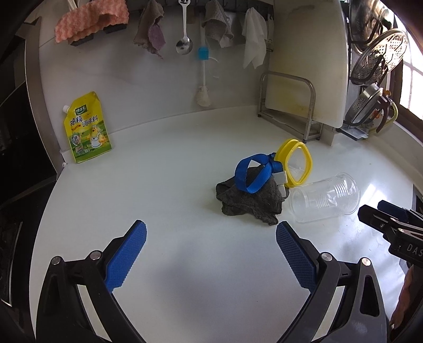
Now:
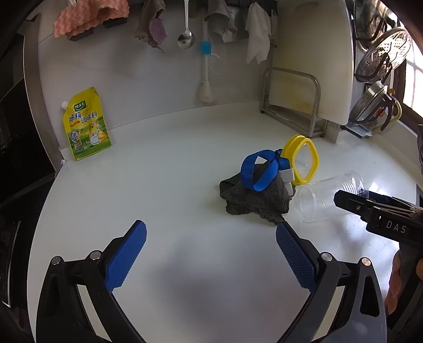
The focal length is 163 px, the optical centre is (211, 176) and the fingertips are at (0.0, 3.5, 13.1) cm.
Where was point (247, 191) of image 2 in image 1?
[242, 193]
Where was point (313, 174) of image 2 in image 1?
[306, 176]
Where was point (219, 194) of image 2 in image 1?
[215, 196]
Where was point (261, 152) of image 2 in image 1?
[255, 156]
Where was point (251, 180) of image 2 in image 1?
[244, 183]
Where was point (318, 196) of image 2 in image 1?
[309, 197]
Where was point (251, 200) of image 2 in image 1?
[246, 201]
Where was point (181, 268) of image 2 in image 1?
[180, 268]
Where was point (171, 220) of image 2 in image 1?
[169, 221]
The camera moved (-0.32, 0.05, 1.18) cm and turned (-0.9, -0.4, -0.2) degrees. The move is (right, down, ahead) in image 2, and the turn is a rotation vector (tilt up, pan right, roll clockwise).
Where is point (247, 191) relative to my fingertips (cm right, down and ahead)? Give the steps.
Match in image 1: (242, 193)
Lens distortion: small
Without the rotation = (242, 193) rotated by (0.9, 0.4, 0.2) degrees = (243, 191)
Disparity in x = 243 - 247 = -4 px, too small to triangulate
Estimated depth ≈ 19.5 cm
Right of the camera = (x - centre x) × depth / focal length = (247 - 211) × 19.5 / 163 = 4.3 cm
Down from the camera = (y - centre y) × depth / focal length = (191 - 176) × 19.5 / 163 = 1.8 cm
Offset = (right, down, depth) - fingertips = (4.3, 1.8, 19.5) - (0.0, 3.5, 13.1) = (4.3, -1.7, 6.4) cm
Between the fingers? no
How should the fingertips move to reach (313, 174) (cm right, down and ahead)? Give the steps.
Match in image 1: (306, 176)
Lens distortion: too large to triangulate
Estimated depth ≈ 21.9 cm
Right of the camera ≈ 15.9 cm
Down from the camera ≈ -0.3 cm
Offset = (right, down, depth) - fingertips = (15.9, -0.3, 21.9) - (0.0, 3.5, 13.1) = (15.9, -3.8, 8.8) cm
Between the fingers? no
